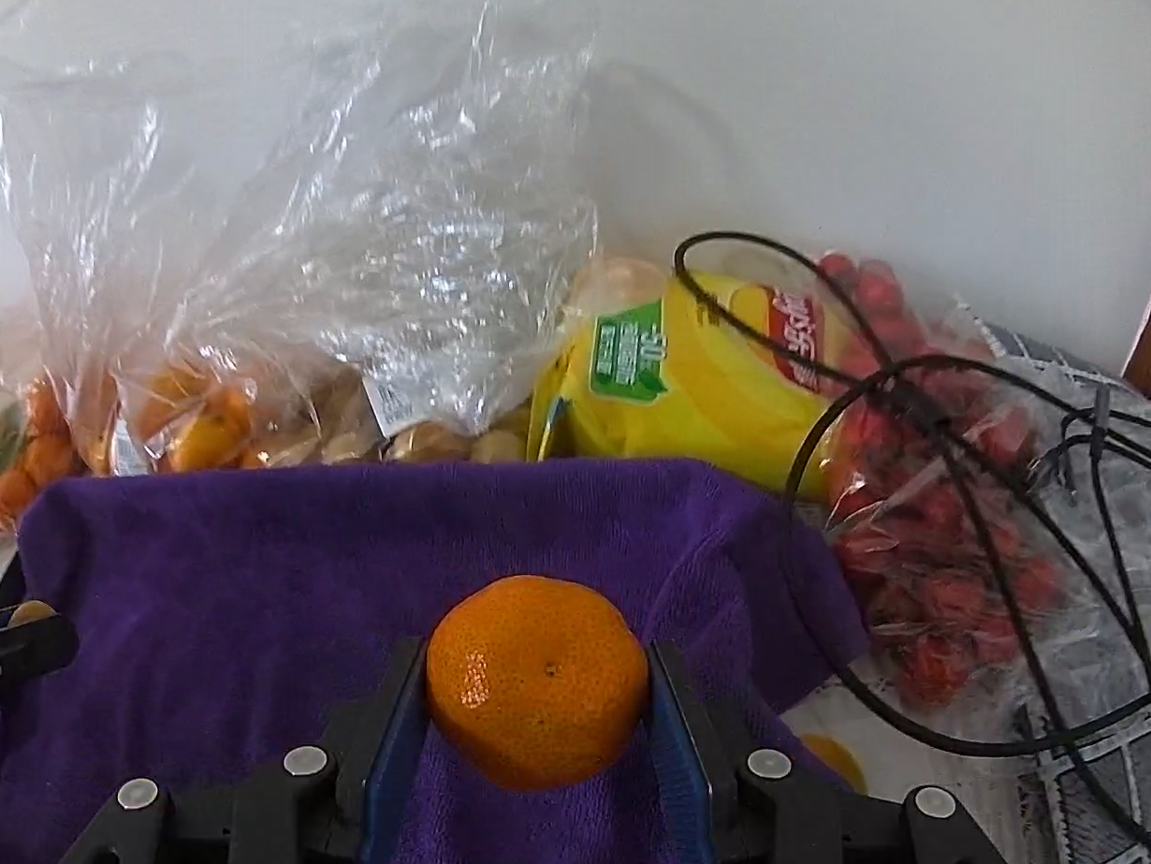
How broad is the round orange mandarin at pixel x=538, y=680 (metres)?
~0.040 metres

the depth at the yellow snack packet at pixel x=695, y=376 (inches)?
~7.9 inches

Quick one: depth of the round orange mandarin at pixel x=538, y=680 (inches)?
~3.8 inches

